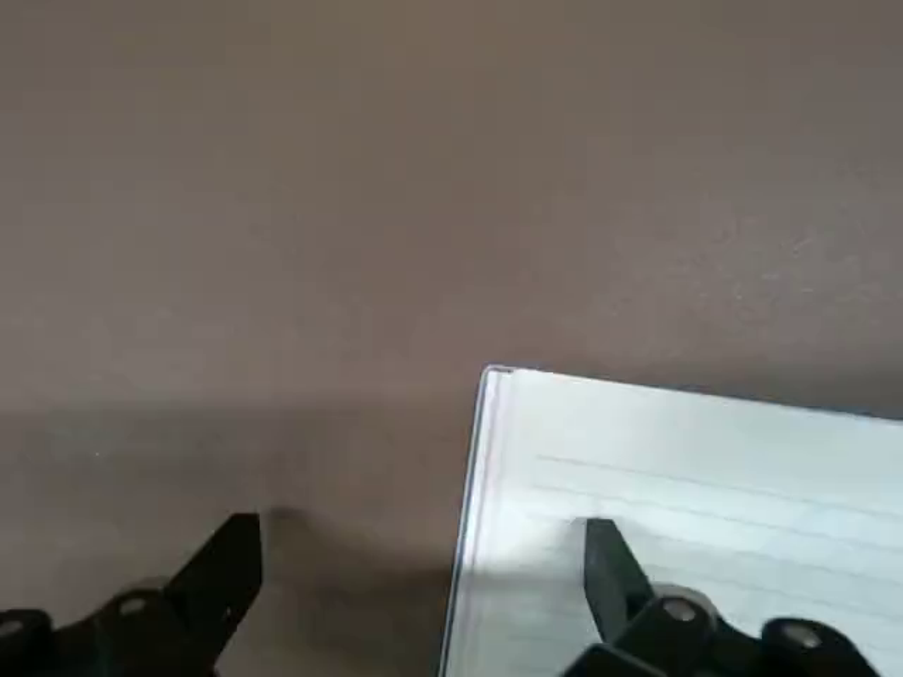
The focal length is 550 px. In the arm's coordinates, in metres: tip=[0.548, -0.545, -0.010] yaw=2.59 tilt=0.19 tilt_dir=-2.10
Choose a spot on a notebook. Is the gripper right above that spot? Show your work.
Notebook: at (759, 507)
Spot straight below the gripper: (425, 523)
Error right in the picture ≈ 0.088 m
Error up in the picture ≈ 0.008 m
Picture right, in the arm's axes = (cos(yaw), sin(yaw)) = (cos(2.59), sin(2.59)) = (-0.852, 0.524)
Picture up, in the arm's axes = (-sin(yaw), cos(yaw)) = (-0.524, -0.852)
Move = error right × picture right + error up × picture up = 0.088 × (-0.852, 0.524) + 0.008 × (-0.524, -0.852) = (-0.079, 0.039) m
Goal = tip + move = (0.548, -0.545) + (-0.079, 0.039) = (0.469, -0.506) m
Distance to move = √((-0.079)² + 0.039²) = 0.088 m
Lined up (within 0.02 m)? 0.088 ≥ 0.02, so no
